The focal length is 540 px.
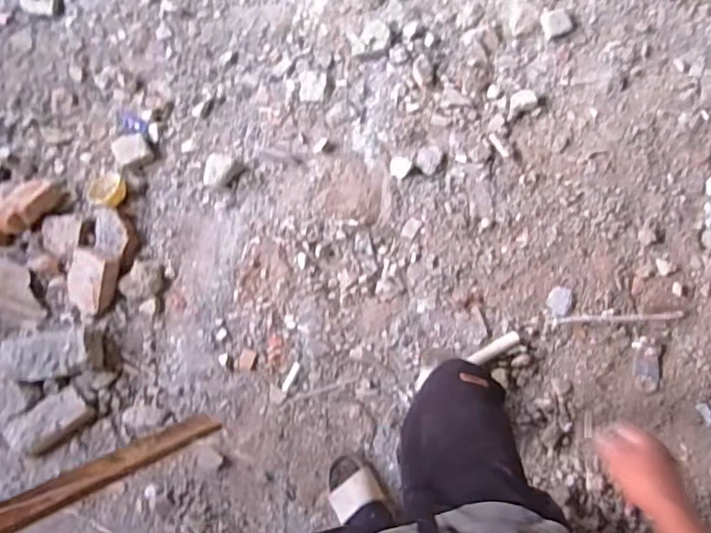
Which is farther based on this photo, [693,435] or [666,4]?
[666,4]

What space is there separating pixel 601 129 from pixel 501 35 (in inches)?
14.45

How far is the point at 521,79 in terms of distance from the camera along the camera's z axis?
1465 millimetres

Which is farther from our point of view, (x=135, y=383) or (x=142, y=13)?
(x=142, y=13)

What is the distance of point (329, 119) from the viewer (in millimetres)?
1440

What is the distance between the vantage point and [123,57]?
4.929 feet

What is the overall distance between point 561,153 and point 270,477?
1088 mm

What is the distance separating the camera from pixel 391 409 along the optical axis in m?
1.283

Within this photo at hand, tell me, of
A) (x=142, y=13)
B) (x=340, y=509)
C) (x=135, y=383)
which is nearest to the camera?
(x=340, y=509)

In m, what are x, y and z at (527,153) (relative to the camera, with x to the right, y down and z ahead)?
(0.458, -0.297, 1.410)

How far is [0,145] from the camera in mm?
1476

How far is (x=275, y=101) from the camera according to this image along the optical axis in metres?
1.466

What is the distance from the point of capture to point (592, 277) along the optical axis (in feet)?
4.328

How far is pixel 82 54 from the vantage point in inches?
59.57

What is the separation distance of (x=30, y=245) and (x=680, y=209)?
63.31 inches

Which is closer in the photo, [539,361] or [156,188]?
[539,361]

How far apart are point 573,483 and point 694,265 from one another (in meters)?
0.668

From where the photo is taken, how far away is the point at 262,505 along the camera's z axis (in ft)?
4.090

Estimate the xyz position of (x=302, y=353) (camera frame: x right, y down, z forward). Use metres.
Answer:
(-0.115, 0.212, 1.324)

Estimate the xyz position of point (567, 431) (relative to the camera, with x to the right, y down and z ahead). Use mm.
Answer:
(521, 406, 1238)

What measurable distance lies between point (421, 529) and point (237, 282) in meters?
0.952

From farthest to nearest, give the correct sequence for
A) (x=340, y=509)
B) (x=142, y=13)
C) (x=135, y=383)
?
(x=142, y=13), (x=135, y=383), (x=340, y=509)

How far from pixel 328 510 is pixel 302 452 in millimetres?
146
